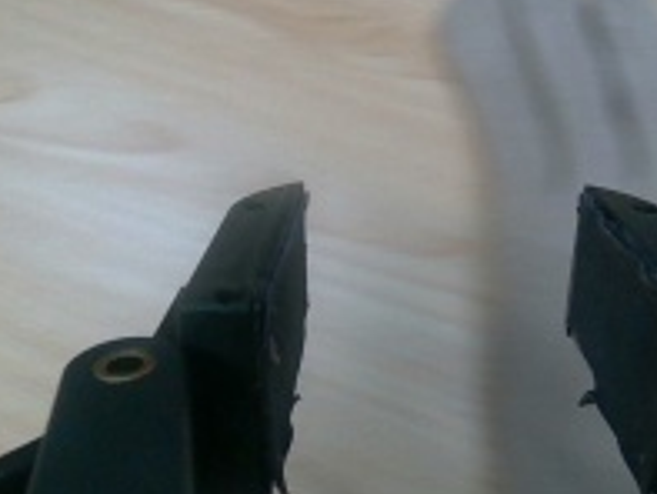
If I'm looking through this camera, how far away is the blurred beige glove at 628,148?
0.196 m from the camera.
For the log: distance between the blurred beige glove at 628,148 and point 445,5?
0.075 m or so.
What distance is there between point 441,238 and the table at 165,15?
roughly 0.115 m
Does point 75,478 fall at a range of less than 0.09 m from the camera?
Yep.
